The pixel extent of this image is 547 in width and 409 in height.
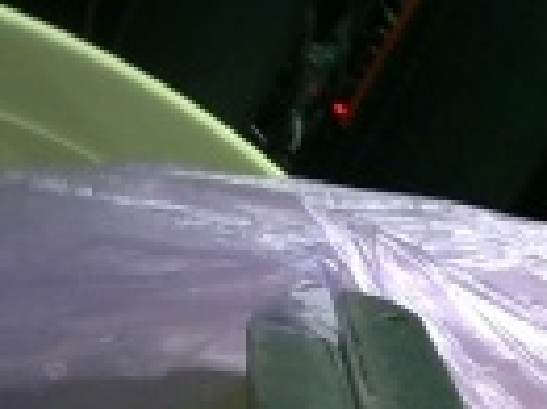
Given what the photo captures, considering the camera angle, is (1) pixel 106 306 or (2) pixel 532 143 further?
(2) pixel 532 143

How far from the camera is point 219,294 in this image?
15.2 centimetres

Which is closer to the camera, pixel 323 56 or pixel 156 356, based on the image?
pixel 156 356

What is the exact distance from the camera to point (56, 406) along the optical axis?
0.157 m

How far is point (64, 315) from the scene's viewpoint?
15.7cm

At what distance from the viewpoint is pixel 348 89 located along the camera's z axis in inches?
84.54

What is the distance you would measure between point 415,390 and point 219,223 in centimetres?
8.4

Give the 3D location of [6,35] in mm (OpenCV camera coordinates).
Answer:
(-81, -51, 279)

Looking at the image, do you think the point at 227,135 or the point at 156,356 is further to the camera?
the point at 227,135

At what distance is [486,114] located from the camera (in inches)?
70.42

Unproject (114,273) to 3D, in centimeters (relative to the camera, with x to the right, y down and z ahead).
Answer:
(-2.8, 1.2, 15.9)

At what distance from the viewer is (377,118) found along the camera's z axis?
82.44 inches

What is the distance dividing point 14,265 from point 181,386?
40 millimetres

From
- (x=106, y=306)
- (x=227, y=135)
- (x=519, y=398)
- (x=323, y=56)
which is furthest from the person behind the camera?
(x=323, y=56)

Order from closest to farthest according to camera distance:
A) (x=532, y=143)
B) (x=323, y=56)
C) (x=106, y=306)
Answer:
(x=106, y=306)
(x=532, y=143)
(x=323, y=56)

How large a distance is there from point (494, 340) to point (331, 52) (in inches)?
76.53

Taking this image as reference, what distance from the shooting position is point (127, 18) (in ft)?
5.505

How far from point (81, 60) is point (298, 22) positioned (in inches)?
52.96

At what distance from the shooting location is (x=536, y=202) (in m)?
1.760

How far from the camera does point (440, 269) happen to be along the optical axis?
0.159 m

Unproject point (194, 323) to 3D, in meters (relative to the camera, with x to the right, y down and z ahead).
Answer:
(-0.013, 0.020, 0.149)

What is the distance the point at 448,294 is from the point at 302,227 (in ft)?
0.097

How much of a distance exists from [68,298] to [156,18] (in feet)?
5.077
